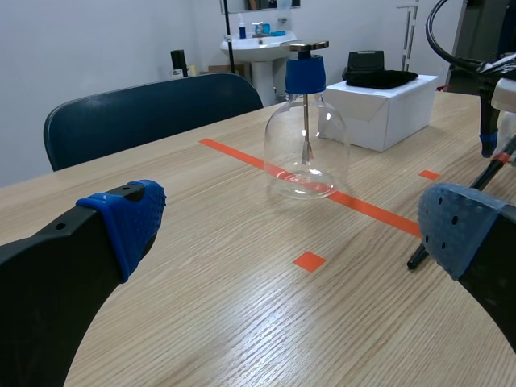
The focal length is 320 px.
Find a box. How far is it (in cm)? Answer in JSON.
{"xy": [380, 117], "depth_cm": 41.6}
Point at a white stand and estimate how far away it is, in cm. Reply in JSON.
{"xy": [262, 68], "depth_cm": 241.0}
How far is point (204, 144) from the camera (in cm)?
51.3
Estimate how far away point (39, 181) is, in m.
0.430
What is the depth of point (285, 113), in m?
0.307
